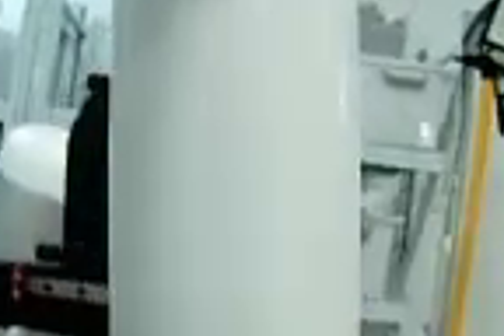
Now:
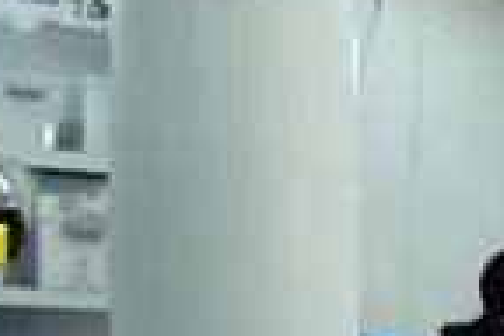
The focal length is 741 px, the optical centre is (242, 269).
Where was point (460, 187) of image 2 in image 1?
out of view
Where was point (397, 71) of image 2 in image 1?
out of view
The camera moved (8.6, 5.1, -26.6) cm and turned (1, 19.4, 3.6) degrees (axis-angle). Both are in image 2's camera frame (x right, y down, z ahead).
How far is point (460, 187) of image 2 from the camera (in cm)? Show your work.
In image 1: out of view, so can't triangulate
Depth ~ 339.4 cm
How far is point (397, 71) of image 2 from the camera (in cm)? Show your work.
In image 1: out of view, so can't triangulate
Depth ~ 325.0 cm
